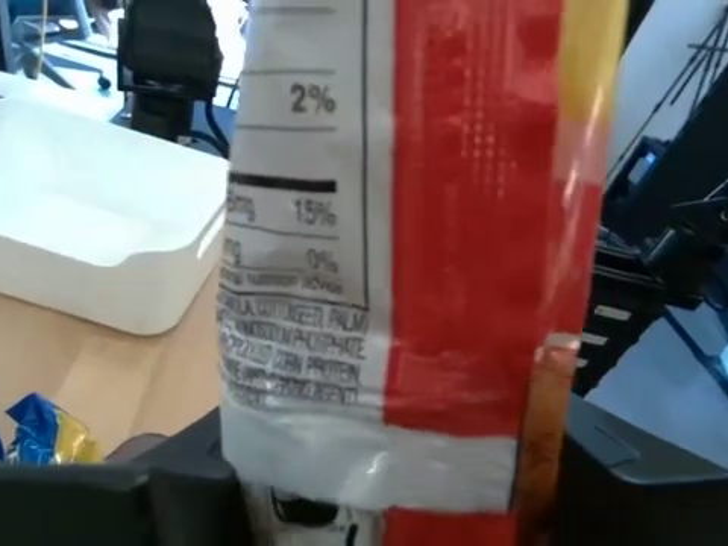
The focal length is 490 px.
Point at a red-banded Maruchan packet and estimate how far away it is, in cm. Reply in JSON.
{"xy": [425, 105], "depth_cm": 5.2}
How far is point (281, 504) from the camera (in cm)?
6.2
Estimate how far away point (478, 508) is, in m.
0.062
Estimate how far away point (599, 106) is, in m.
0.053
